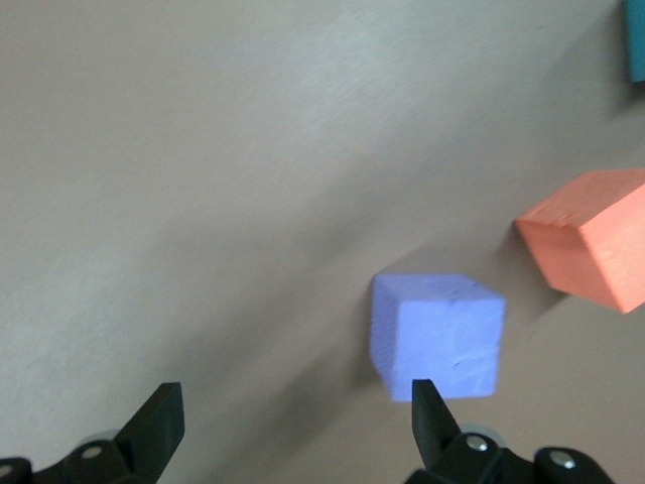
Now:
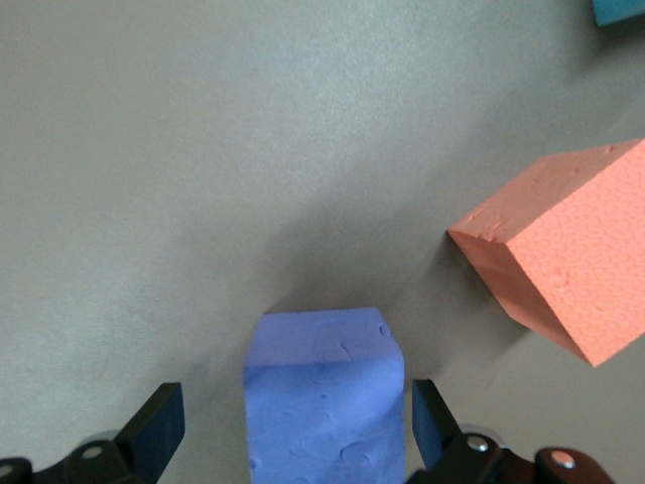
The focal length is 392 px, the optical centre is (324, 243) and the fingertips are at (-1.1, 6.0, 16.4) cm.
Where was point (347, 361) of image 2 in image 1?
[466, 301]
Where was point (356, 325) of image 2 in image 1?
[454, 282]
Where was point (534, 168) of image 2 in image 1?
[581, 180]
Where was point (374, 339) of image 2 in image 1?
[477, 289]
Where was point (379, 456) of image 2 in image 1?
[481, 370]
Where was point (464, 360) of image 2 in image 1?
[514, 318]
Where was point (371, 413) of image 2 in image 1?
[479, 339]
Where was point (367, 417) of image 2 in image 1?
[476, 342]
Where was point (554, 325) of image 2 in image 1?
[599, 285]
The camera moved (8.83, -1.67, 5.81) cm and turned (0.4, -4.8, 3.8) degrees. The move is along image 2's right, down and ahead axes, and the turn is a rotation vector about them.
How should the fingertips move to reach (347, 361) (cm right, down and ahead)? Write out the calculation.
In image 1: (466, 301)
Lens distortion: small
With the camera's turn undone = (466, 301) rotated by (-0.4, 4.8, -3.8) degrees = (508, 295)
Disparity in x = 508 - 347 = 161 px
Pixels from centre = 508 - 324 = 184 px
Depth = (focal length * move right - pixels from centre * move ahead) / disparity = (392 * 8.83 - 184 * 5.81) / 161 = (3461.36 - 1069.04) / 161 = 2392.32 / 161 = 14.9 cm
Right of the camera = (x - centre x) * depth / focal length = (347 - 324) * 14.9 / 392 = 0.9 cm
Down from the camera = (y - centre y) * depth / focal length = (361 - 243) * 14.9 / 392 = 4.5 cm
From the fingertips = (right, down, depth) - fingertips = (0.9, 4.5, 14.9) - (-1.1, 6.0, 16.4) = (2.0, -1.5, -1.5) cm
Between the fingers? maybe
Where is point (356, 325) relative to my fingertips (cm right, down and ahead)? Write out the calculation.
In image 1: (454, 282)
Lens distortion: small
With the camera's turn undone = (454, 282) rotated by (-0.4, 4.8, -3.8) degrees = (494, 276)
Disparity in x = 494 - 356 = 138 px
Pixels from centre = 494 - 324 = 170 px
Depth = (focal length * move right - pixels from centre * move ahead) / disparity = (392 * 8.83 - 170 * 5.81) / 138 = (3461.36 - 987.7) / 138 = 2473.66 / 138 = 17.9 cm
Right of the camera = (x - centre x) * depth / focal length = (356 - 324) * 17.9 / 392 = 1.5 cm
Down from the camera = (y - centre y) * depth / focal length = (325 - 243) * 17.9 / 392 = 3.7 cm
From the fingertips = (right, down, depth) - fingertips = (1.5, 3.7, 17.9) - (-1.1, 6.0, 16.4) = (2.6, -2.3, 1.5) cm
Between the fingers? no
